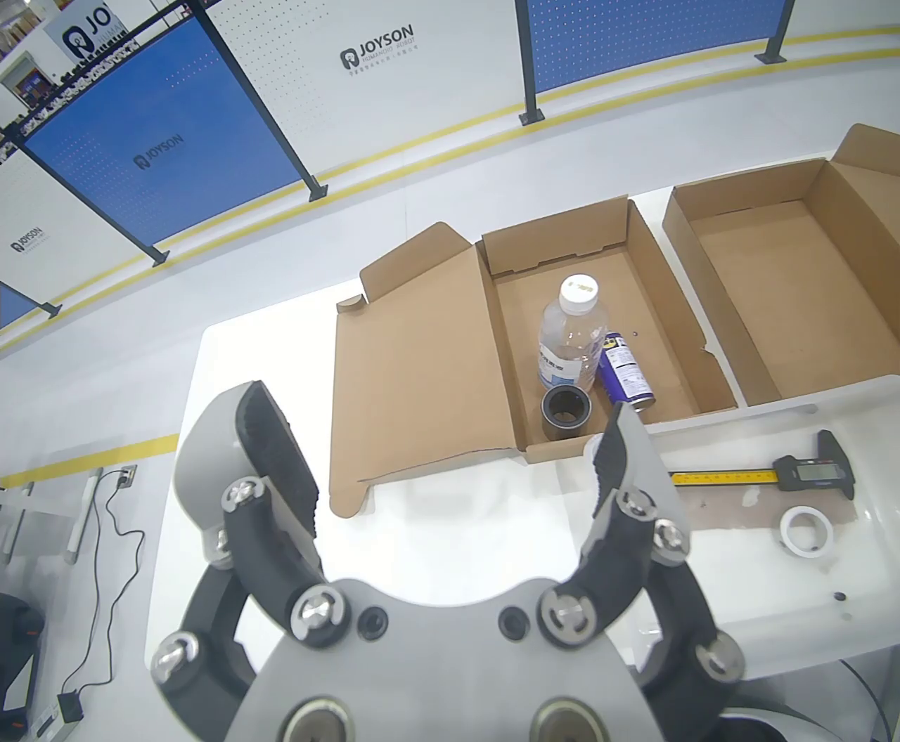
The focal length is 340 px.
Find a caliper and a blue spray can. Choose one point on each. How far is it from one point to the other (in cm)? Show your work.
Caliper: at (766, 476), depth ≈ 32.6 cm
Blue spray can: at (626, 376), depth ≈ 37.1 cm
Difference in the image plane ≈ 16.6 cm
Depth difference = 37.1 − 32.6 = 4.5 cm
Total distance = √(difference in the image plane² + depth difference²) = √(16.6² + 4.5²) = 17.2 cm
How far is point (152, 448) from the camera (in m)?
1.721
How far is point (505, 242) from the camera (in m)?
0.487
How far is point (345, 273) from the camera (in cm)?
189.0
